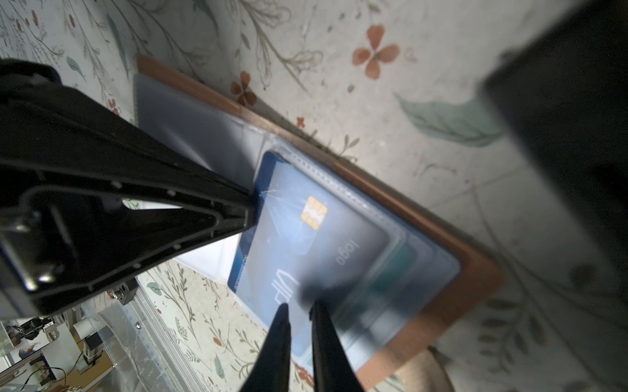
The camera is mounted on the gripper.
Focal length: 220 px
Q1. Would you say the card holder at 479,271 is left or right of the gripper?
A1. right

